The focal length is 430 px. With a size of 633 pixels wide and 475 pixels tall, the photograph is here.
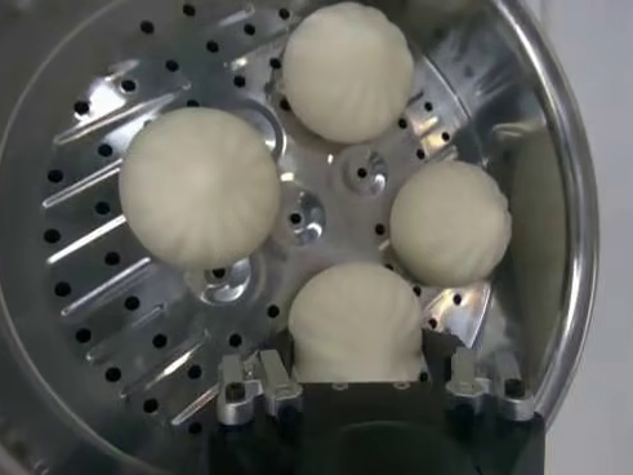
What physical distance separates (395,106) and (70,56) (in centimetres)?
16.3

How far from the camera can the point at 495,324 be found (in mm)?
250

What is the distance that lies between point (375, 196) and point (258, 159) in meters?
0.09

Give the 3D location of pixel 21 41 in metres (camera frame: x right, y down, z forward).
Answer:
(-0.126, -0.083, 0.189)

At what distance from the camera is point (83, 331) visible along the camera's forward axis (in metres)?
0.21

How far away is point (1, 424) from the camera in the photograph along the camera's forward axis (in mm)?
144

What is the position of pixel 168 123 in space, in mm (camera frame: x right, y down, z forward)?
(-65, -50, 191)

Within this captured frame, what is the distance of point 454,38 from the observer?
24.4 cm

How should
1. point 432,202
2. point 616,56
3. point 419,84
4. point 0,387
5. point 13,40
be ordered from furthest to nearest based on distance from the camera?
point 616,56 > point 419,84 > point 432,202 > point 13,40 > point 0,387

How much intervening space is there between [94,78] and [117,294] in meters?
0.11

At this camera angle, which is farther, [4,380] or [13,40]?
[13,40]

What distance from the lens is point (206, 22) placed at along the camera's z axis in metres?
0.24

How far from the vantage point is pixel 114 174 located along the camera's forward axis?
21.8 cm

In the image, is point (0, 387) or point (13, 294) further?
point (13, 294)

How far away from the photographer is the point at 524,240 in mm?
243

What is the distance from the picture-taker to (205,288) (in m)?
0.22

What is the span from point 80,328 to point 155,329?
33mm

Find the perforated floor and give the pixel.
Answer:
[93,297]
